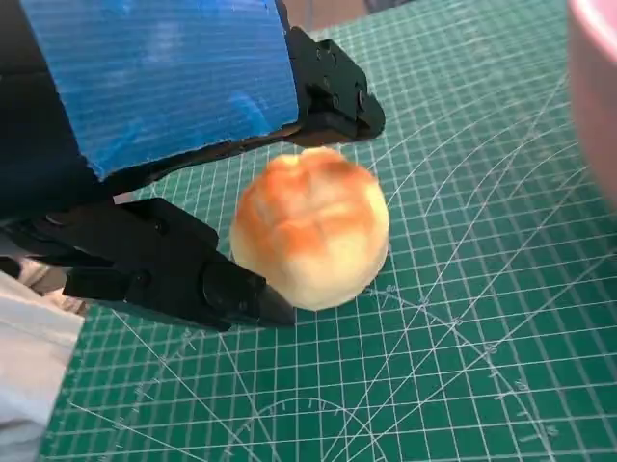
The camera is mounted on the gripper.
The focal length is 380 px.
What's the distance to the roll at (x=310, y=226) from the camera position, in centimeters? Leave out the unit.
14.9
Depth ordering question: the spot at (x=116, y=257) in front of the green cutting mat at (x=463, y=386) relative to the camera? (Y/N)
Y
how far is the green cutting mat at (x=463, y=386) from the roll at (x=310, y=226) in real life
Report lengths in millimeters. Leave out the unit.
82
